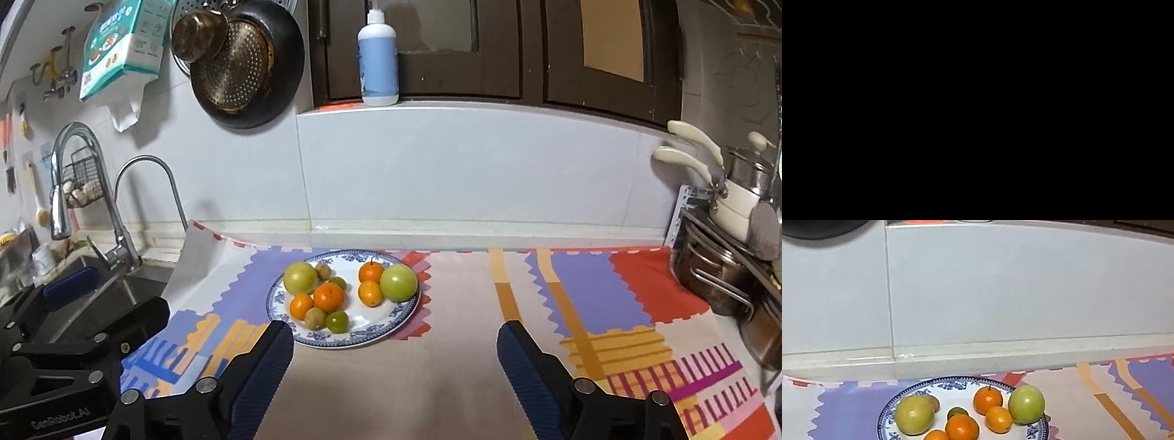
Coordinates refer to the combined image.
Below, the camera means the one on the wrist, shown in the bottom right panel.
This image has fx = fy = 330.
- Looking at the picture, what's the actual width of the yellow-green apple located at column 915, row 415? Reply in plain English.
- Something like 48 mm.
